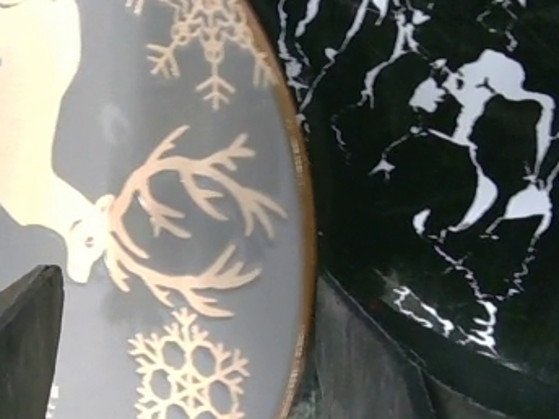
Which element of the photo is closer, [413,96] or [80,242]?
[413,96]

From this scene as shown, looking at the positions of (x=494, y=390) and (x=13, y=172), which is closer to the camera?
(x=494, y=390)

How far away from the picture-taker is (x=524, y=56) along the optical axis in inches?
5.87

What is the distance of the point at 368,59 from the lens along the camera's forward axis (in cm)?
16.0

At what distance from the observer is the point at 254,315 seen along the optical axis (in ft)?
0.53

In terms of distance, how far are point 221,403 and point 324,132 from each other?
0.250ft

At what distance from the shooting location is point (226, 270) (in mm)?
164

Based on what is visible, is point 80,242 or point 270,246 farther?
point 80,242

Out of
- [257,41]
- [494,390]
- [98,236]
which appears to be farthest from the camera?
[98,236]

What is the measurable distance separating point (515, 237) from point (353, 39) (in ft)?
0.20

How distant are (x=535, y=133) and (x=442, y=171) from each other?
0.071ft

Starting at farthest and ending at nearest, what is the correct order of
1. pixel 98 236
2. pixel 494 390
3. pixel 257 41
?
1. pixel 98 236
2. pixel 257 41
3. pixel 494 390

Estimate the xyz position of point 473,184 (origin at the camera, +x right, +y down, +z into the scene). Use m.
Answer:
(0.045, -0.006, 0.158)

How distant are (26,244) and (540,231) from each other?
0.14m

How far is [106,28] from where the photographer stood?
164 millimetres

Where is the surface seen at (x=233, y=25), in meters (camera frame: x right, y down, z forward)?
(-0.011, -0.044, 0.152)

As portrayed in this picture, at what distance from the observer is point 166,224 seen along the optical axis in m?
0.17

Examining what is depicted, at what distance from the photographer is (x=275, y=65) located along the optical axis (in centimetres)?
15.4

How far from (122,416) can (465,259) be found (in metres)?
0.10

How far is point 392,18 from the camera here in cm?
15.7

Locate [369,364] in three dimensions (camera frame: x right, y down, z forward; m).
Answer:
(0.014, 0.024, 0.102)

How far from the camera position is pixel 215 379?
0.17 meters

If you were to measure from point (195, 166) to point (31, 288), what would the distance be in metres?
0.06
